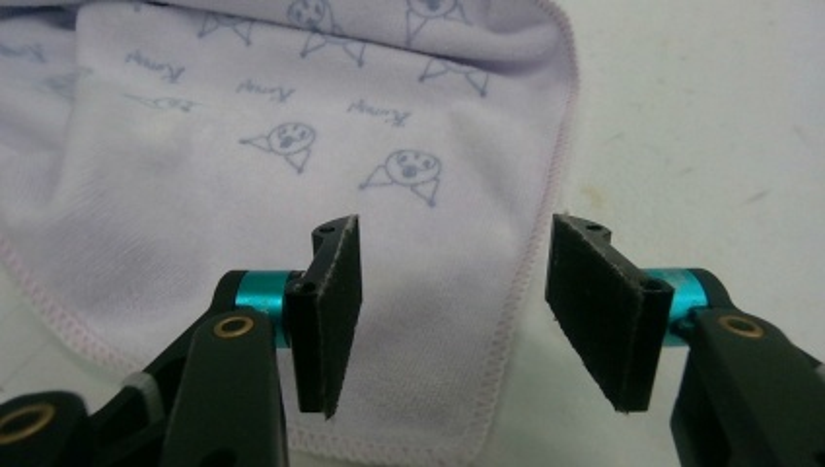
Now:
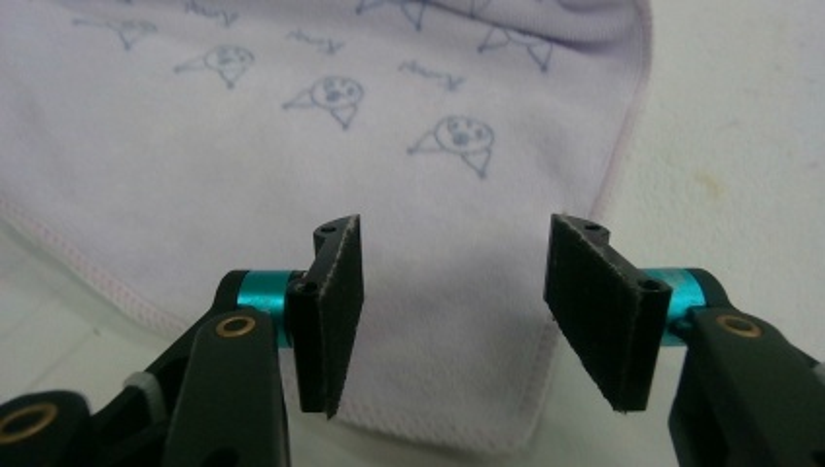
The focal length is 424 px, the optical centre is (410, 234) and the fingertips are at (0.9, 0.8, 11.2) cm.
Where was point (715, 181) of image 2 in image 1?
[598, 192]
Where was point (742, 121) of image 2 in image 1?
[626, 133]
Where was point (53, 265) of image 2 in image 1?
out of view
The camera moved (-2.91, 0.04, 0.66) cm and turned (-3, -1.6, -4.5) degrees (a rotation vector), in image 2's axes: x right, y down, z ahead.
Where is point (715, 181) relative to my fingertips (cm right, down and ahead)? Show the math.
Same point in image 1: (598, 192)
Lens distortion: small
Without the rotation = (598, 192) rotated by (3, 1.6, 4.5) degrees = (617, 184)
Shift in x = 617 - 715 = -98 px
Pixels from centre = 617 - 410 = 207 px
Depth = (focal length * move right - pixels from centre * move ahead) / shift = (424 * (-2.91) - 207 * 0.66) / (-98) = (-1233.84 - 136.62) / (-98) = -1370.46 / (-98) = 14.0 cm
Right of the camera = (x - centre x) * depth / focal length = (715 - 410) * 14.0 / 424 = 10.1 cm
Down from the camera = (y - centre y) * depth / focal length = (181 - 234) * 14.0 / 424 = -1.8 cm
From the fingertips = (right, down, depth) - fingertips = (10.1, -1.8, 14.0) - (0.9, 0.8, 11.2) = (9.2, -2.6, 2.8) cm
Would closing now pinch that exact spot? no
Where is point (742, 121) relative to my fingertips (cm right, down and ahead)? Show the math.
Same point in image 1: (626, 133)
Lens distortion: small
Without the rotation = (626, 133) rotated by (3, 1.6, 4.5) degrees = (652, 126)
Shift in x = 652 - 742 = -90 px
Pixels from centre = 652 - 410 = 242 px
Depth = (focal length * move right - pixels from centre * move ahead) / shift = (424 * (-2.91) - 242 * 0.66) / (-90) = (-1233.84 - 159.72) / (-90) = -1393.56 / (-90) = 15.5 cm
Right of the camera ~ 12.3 cm
Down from the camera ~ -4.2 cm
From the fingertips = (right, down, depth) - fingertips = (12.3, -4.2, 15.5) - (0.9, 0.8, 11.2) = (11.4, -5.0, 4.3) cm
Would closing now pinch that exact spot? no
